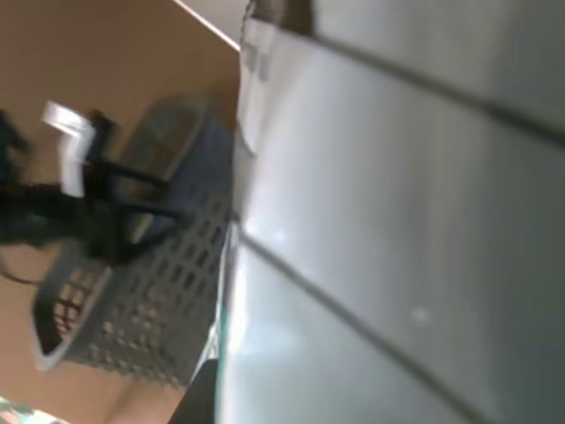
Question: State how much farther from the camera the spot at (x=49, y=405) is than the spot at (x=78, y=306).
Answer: 19.0 cm

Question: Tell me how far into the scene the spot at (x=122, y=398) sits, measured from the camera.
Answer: 105.0 cm

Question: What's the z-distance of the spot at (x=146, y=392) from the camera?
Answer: 99.1 cm

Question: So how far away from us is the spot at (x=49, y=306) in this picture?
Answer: 82.4 cm

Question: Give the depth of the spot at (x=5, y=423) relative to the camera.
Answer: 234.7 cm

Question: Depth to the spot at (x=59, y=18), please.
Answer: 90.6 cm

